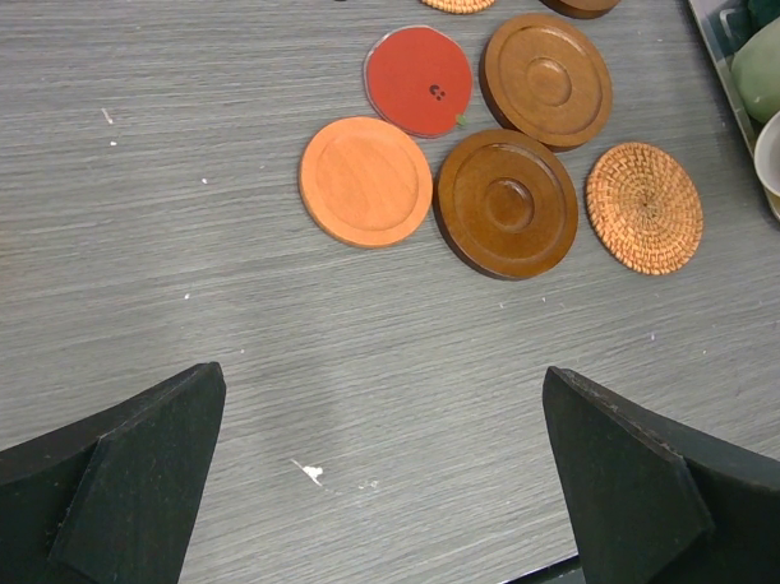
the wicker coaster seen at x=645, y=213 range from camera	42.6 cm
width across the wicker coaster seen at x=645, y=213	10.8 cm
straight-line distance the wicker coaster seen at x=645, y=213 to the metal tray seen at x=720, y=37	20.6 cm
